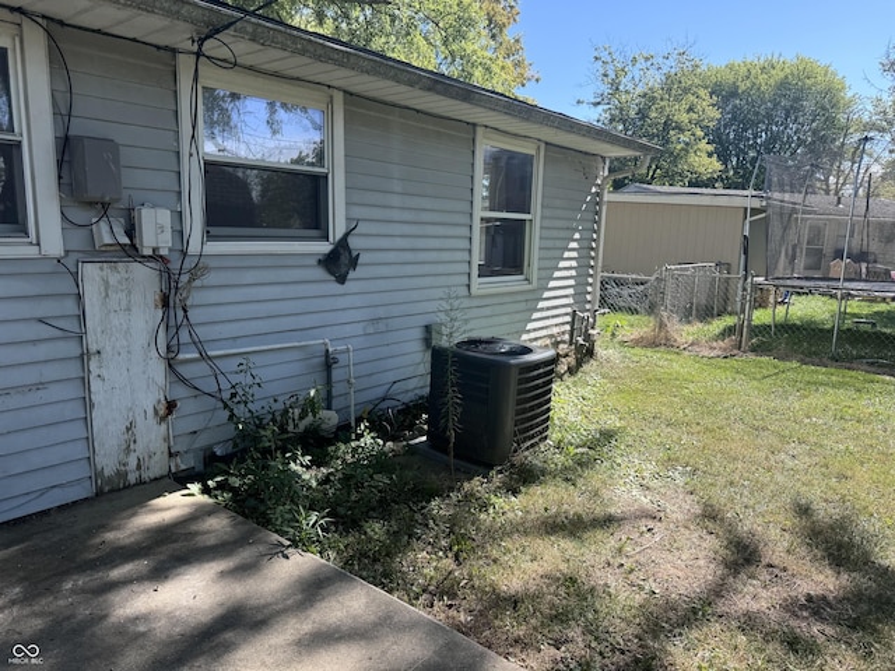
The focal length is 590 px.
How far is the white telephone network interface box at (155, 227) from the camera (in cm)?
329.7
